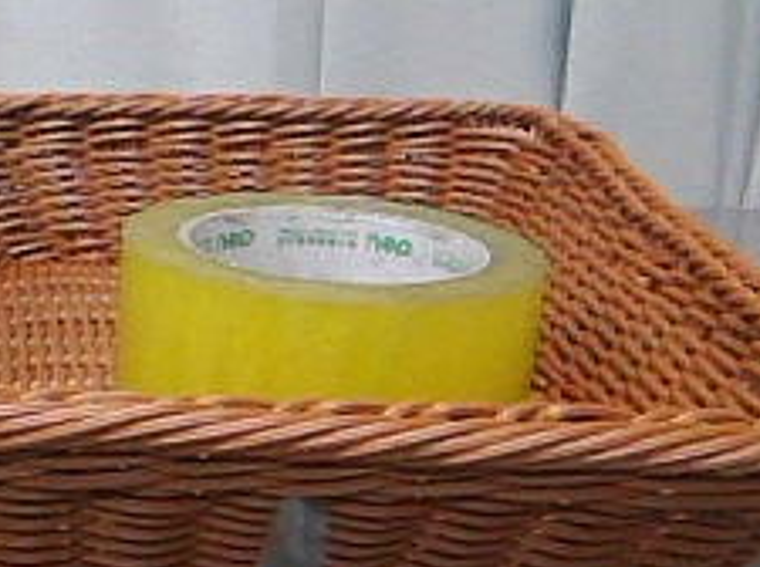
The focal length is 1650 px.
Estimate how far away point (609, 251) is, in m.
0.49
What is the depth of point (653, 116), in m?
0.79
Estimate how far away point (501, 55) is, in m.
0.78
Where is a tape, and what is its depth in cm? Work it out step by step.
Pixel: (285, 295)
Edges: (119, 288), (537, 308)
Size in the image = √((537 - 119)² + (308 - 288)²) = 418 px
Actual size ≈ 10.4 cm
Depth = focal length × actual size / size in the image = 1650 × 10.4 / 418 = 41.1 cm
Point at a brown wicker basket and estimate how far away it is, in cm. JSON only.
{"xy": [545, 528], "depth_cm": 31.9}
